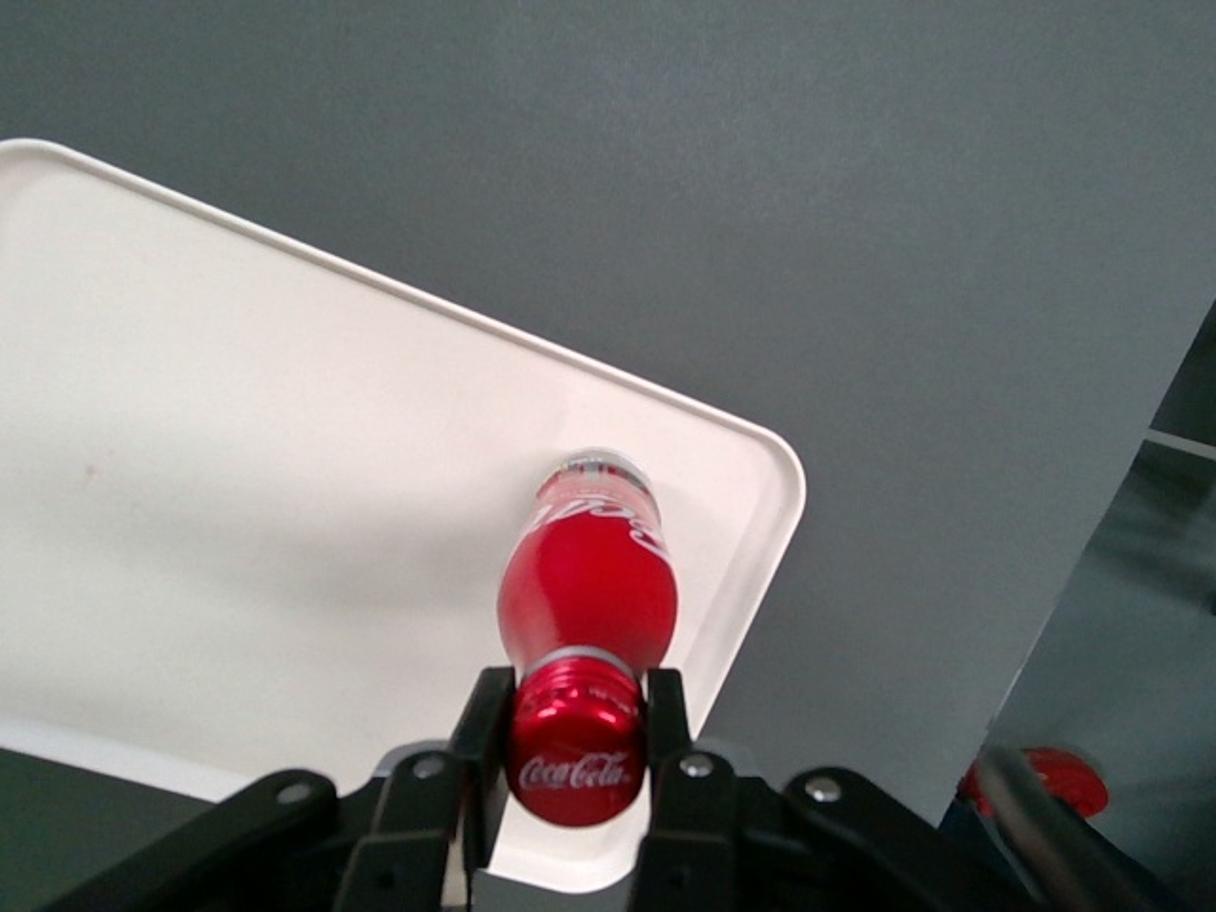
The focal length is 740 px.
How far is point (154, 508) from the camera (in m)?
0.319
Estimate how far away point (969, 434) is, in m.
0.361
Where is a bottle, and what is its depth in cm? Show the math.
Pixel: (589, 580)
Edges: (502, 637), (669, 637)
Apparent span = 669 - 502 = 167 px
True span ≈ 4.2 cm
Distance from the camera = focal length × true span / apparent span = 740 × 4.2 / 167 = 18.6 cm
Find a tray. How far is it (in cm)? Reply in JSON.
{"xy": [276, 456], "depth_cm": 32.1}
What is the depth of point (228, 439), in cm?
31.7
